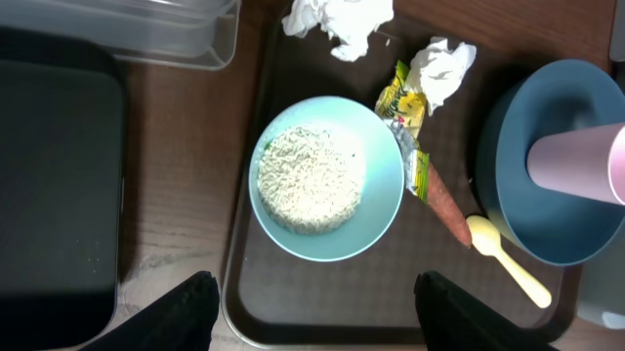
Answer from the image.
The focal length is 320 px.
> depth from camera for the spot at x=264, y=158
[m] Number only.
0.246
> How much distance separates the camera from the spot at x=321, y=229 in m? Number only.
0.263
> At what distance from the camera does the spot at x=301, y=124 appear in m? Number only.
0.256
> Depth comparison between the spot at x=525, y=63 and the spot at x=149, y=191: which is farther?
spot at x=525, y=63
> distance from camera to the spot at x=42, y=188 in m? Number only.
0.215
